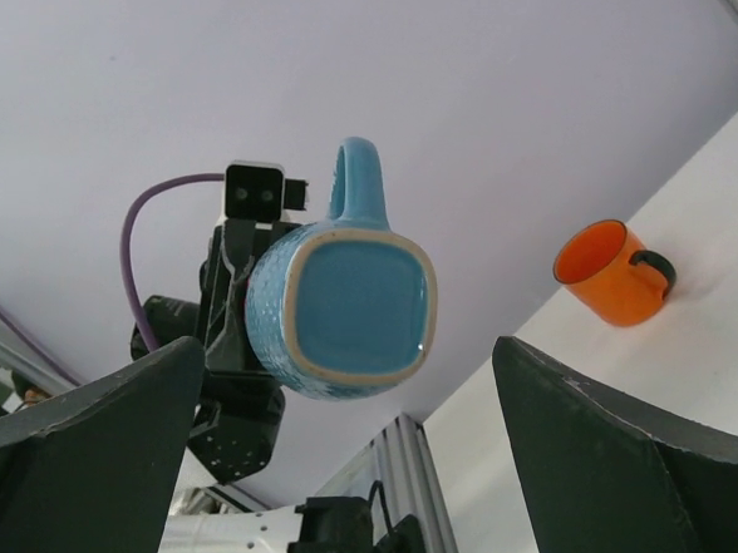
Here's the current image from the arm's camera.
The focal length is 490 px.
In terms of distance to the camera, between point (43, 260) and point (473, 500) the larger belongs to point (43, 260).
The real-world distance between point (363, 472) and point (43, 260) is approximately 569 mm.
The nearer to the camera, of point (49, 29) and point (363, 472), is point (49, 29).
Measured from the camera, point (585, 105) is 664 mm away.
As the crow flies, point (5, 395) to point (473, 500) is 688 mm.
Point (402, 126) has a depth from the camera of 659 mm.
